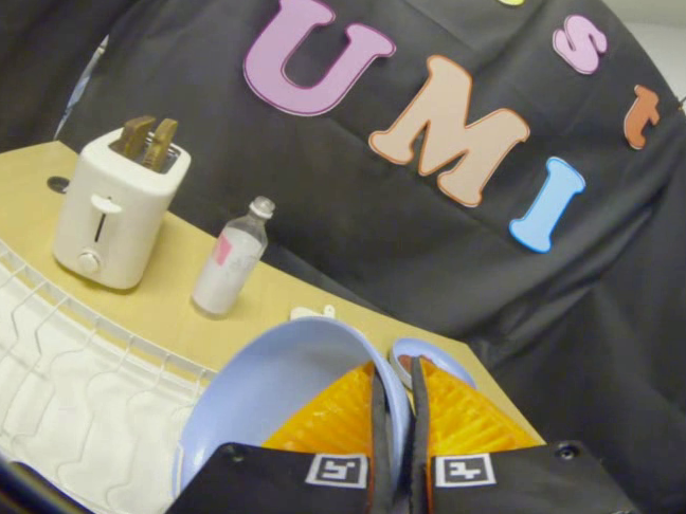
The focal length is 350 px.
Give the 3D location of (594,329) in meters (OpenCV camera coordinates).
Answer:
(0.830, 0.312, 0.928)

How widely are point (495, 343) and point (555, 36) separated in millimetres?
1144

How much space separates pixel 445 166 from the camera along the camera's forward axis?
31.68 inches

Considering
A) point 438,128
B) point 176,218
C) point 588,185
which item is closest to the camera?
point 176,218

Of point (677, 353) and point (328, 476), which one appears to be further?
point (677, 353)

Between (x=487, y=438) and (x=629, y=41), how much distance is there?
149.3 cm

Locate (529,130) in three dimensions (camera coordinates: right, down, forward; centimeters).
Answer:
(50.4, -39.5, 79.0)

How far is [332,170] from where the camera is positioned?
0.79 meters

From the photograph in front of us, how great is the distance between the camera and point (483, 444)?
74 mm

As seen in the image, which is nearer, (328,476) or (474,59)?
(328,476)

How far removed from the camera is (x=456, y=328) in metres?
0.94

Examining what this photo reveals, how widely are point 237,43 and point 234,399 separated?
825 mm

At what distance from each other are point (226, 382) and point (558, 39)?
120.3cm

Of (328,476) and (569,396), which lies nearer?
(328,476)

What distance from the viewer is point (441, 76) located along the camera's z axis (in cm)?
71.9

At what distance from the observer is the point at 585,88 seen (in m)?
0.75

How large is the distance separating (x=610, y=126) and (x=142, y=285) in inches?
51.87

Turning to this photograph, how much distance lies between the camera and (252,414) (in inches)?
8.24

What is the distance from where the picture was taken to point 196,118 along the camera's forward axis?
711 millimetres

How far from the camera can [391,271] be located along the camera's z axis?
89.1 centimetres

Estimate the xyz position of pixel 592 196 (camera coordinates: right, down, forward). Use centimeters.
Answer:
(78.5, -20.9, 87.9)

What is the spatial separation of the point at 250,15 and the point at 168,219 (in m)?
0.58

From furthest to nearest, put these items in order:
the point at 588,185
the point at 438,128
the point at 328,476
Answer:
1. the point at 588,185
2. the point at 438,128
3. the point at 328,476
